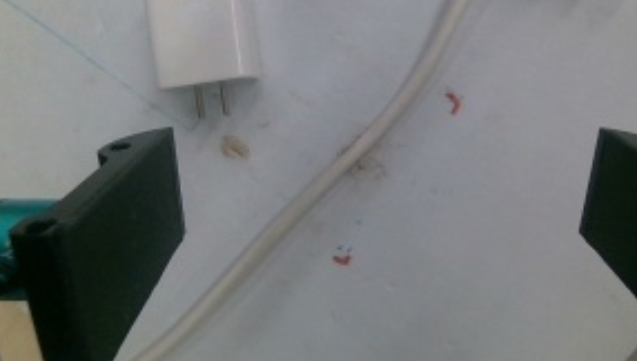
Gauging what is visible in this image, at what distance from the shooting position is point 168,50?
0.728ft

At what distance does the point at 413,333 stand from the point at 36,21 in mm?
257

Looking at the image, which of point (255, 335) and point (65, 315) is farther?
point (255, 335)

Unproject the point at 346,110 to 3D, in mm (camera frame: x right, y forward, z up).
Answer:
(14, 240, 35)

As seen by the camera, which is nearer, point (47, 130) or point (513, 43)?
point (513, 43)

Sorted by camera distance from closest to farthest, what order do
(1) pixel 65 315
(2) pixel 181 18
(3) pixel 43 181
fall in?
1. (1) pixel 65 315
2. (2) pixel 181 18
3. (3) pixel 43 181

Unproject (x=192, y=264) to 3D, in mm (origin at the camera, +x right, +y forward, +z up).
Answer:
(-65, 259, -43)

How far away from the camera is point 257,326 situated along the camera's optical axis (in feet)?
0.845

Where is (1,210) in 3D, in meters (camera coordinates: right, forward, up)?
(-0.051, 0.080, -0.005)

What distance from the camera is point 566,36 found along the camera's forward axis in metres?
0.223

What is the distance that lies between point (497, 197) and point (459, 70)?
65 millimetres

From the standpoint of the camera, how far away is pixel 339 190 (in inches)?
9.63

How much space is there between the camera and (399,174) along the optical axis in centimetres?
24.0

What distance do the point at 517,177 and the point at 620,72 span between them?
0.070 m

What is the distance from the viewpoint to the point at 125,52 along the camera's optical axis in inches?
9.92

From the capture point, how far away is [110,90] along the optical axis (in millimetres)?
255

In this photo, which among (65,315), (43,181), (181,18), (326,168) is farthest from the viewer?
(43,181)

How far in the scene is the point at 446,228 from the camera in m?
0.240

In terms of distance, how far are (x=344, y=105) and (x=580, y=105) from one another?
0.115 metres

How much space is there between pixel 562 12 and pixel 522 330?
0.516 ft

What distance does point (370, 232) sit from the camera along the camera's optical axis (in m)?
0.245

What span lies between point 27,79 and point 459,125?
230 millimetres
